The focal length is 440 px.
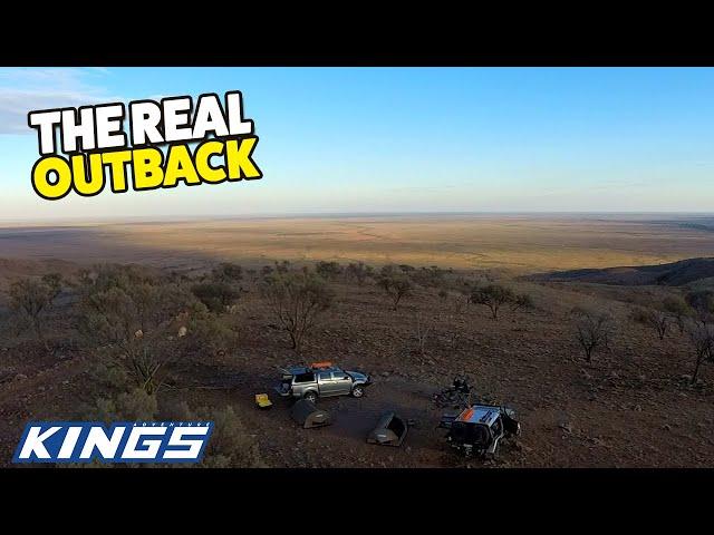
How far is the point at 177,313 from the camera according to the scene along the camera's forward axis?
23922 mm

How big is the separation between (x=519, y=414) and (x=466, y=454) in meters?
3.19

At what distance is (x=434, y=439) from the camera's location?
38.2 feet

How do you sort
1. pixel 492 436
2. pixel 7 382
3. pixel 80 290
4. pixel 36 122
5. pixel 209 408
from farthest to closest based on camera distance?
pixel 80 290
pixel 7 382
pixel 209 408
pixel 492 436
pixel 36 122

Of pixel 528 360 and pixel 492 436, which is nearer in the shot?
pixel 492 436

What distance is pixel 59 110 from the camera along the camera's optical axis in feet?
26.4

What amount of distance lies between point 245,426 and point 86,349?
11.3m

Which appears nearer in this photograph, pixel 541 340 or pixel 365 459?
pixel 365 459

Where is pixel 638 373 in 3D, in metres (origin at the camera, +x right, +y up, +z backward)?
(10.25, -3.88, -15.98)

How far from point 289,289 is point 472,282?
2853cm

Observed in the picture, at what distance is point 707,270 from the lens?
47500 mm

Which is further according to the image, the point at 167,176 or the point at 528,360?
the point at 528,360

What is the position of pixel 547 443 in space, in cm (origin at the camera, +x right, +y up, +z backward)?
(487, -449, -1123)

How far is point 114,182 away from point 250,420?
771cm

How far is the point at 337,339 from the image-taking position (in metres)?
20.5

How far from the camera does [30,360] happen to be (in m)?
19.1

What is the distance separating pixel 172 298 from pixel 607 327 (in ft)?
69.7

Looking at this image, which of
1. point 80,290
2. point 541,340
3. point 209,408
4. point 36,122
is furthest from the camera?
point 80,290

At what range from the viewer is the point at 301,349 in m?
19.2

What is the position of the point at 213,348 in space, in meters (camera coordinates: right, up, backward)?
(-5.94, -3.35, -18.19)

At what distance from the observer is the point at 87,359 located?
58.3 feet

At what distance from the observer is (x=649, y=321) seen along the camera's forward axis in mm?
25281

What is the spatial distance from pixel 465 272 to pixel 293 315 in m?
41.9
